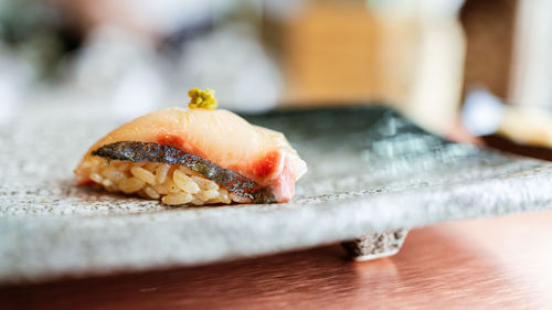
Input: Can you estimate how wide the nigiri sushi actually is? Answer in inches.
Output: In reality, the nigiri sushi is 1.3 in wide.
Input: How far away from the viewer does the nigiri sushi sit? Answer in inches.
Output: From the lens, the nigiri sushi is about 7.4 in away.
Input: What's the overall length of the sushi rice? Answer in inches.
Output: At its longest, the sushi rice measures roughly 2.0 in.
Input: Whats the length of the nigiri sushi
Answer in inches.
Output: The length of the nigiri sushi is about 2.5 in.
